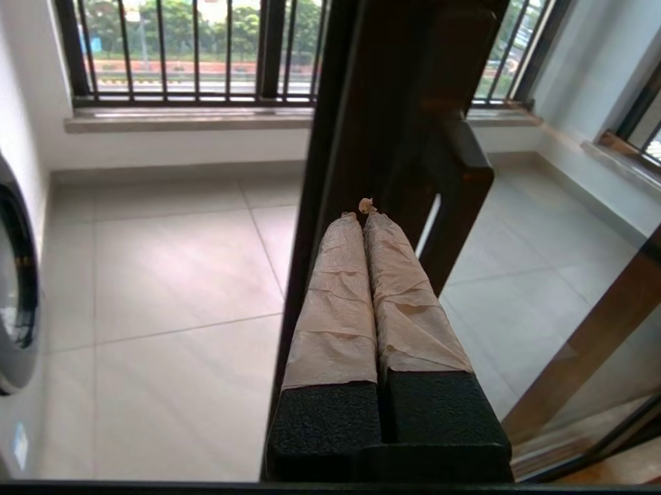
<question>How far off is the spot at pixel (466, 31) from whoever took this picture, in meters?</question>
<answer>Approximately 0.217m.</answer>
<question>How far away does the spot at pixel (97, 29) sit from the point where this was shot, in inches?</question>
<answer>Approximately 72.6in.</answer>
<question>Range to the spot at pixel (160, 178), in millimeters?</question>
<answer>Approximately 2081mm.</answer>
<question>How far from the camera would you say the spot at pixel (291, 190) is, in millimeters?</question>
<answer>Approximately 2189mm.</answer>
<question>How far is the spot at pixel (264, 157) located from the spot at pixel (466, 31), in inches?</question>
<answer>Approximately 81.0in.</answer>
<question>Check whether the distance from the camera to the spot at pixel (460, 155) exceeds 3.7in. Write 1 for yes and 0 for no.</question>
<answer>1</answer>
